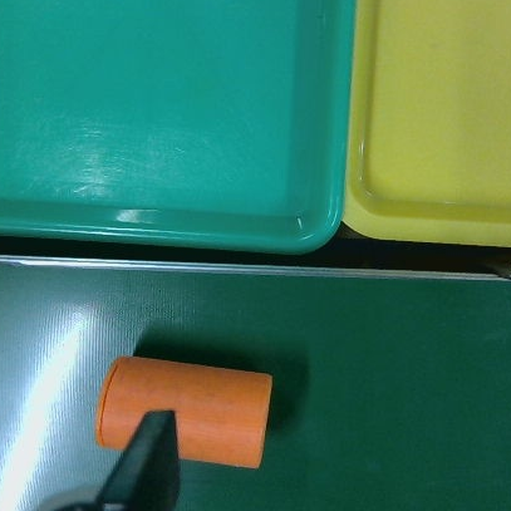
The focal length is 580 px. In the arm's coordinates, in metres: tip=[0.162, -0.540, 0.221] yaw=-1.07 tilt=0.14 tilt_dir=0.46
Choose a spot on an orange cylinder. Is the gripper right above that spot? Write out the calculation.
Orange cylinder: at (220, 404)
Going straight down, the gripper lands at: (329, 325)
Error right in the image ≈ -0.055 m
Error up in the image ≈ -0.032 m
Image right, in the arm's axes = (cos(yaw), sin(yaw)) = (cos(-1.07), sin(-1.07)) = (0.480, -0.877)
Image up, in the arm's axes = (-sin(yaw), cos(yaw)) = (0.877, 0.480)
Move = error right × image right + error up × image up = -0.055 × (0.480, -0.877) + (-0.032) × (0.877, 0.480) = (-0.054, 0.033) m
Goal = tip + move = (0.162, -0.540) + (-0.054, 0.033) = (0.108, -0.507) m
Length of the move = √((-0.054)² + 0.033²) = 0.063 m
Lined up (within 0.02 m)? 0.063 ≥ 0.02, so no
